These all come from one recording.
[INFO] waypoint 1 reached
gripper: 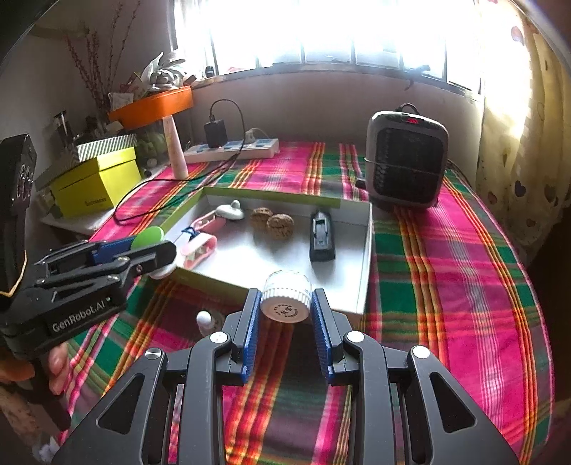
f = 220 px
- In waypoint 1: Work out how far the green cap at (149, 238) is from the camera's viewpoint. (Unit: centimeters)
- Around 14.9 centimetres
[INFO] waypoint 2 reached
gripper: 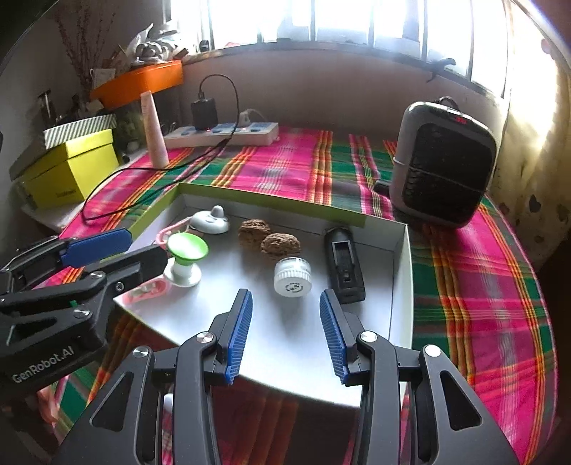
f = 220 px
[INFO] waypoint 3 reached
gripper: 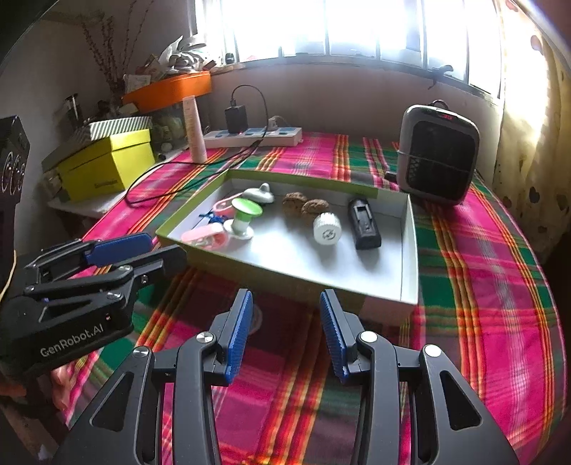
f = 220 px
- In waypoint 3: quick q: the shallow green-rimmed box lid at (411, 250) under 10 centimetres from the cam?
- No
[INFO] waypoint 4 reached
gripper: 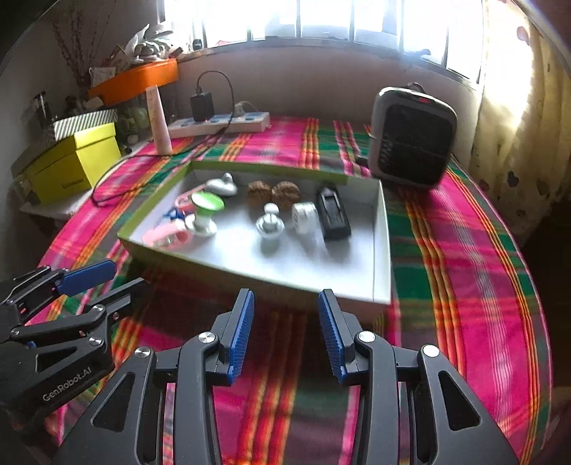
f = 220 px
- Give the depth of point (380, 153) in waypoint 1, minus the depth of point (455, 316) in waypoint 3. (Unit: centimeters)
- 11.2 centimetres
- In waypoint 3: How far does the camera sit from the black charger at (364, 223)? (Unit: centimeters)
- Around 20.7 centimetres
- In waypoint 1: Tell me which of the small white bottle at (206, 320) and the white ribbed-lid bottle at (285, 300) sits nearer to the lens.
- The white ribbed-lid bottle
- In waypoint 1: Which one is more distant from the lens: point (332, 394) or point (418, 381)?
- Point (332, 394)
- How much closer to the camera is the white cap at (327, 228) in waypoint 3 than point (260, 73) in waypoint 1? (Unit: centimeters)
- 30.0 centimetres
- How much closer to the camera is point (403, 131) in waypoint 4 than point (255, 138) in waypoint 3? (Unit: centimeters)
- 23.2 centimetres
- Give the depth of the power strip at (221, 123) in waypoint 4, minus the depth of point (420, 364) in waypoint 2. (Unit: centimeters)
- 34.5 centimetres
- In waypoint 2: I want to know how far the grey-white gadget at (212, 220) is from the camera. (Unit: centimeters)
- Around 19.0 centimetres
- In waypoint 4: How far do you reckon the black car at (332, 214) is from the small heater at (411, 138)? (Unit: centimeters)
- Around 15.4 centimetres
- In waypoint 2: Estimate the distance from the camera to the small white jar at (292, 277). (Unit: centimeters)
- Around 14.6 centimetres
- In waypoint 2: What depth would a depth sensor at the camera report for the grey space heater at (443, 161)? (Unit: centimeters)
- Around 16.6 centimetres
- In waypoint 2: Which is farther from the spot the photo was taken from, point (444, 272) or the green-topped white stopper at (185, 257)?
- Point (444, 272)
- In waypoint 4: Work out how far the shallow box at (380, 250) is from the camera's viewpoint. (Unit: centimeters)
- Around 17.7 centimetres
